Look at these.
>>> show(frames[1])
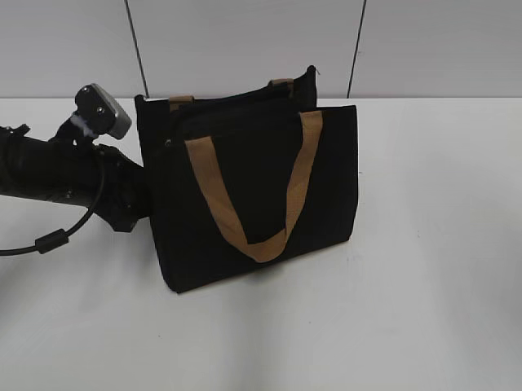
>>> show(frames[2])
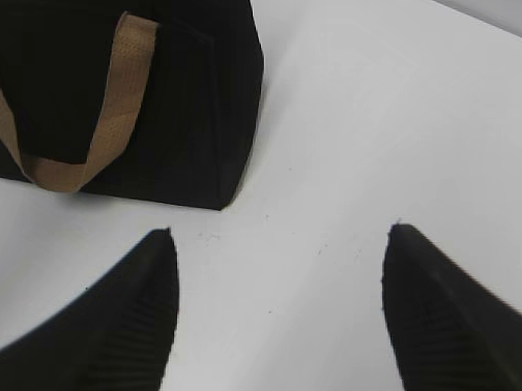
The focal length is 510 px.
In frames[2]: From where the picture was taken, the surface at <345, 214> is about 46.0 cm away.
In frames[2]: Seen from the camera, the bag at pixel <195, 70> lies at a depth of 34.4 cm.
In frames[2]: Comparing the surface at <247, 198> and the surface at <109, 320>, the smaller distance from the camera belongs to the surface at <109, 320>.
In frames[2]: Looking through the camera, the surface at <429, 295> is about 9.2 cm away.
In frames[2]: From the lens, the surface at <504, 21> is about 56.0 cm away.
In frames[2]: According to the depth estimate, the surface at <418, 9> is 55.7 cm from the camera.
